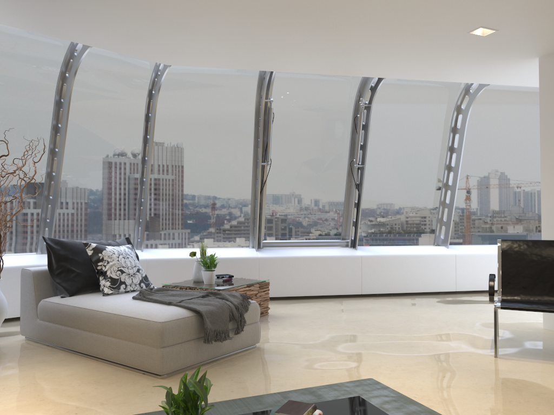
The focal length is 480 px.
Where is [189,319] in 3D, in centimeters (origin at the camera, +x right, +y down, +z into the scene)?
(-67, 86, 367)

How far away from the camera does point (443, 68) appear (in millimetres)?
5527

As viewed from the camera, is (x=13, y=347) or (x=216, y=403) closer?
(x=216, y=403)

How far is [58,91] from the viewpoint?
18.7 ft

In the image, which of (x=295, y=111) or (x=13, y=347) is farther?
(x=295, y=111)

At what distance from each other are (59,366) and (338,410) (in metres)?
2.46

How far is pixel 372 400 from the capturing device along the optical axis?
302cm

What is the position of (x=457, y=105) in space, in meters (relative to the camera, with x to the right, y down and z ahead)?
(2.74, -1.56, 7.28)

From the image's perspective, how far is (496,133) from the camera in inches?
300

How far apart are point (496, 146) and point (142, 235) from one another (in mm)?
5653

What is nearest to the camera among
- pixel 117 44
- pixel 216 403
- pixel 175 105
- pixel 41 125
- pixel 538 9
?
pixel 216 403

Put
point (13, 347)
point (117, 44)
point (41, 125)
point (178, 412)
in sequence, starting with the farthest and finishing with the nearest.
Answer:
point (41, 125) > point (117, 44) > point (13, 347) > point (178, 412)

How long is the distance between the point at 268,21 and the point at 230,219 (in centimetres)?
351

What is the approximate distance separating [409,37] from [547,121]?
1.81 m

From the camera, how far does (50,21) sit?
4.22 metres

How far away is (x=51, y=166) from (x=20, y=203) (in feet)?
3.60

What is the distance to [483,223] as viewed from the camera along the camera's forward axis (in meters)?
7.99

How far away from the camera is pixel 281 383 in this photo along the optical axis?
3359 millimetres

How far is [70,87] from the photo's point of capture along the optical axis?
5.52m

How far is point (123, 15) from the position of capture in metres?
4.10

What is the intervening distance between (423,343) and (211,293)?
2021mm

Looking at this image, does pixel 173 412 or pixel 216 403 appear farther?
pixel 216 403

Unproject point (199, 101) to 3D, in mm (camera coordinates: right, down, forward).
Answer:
(-1066, -1469, 6631)
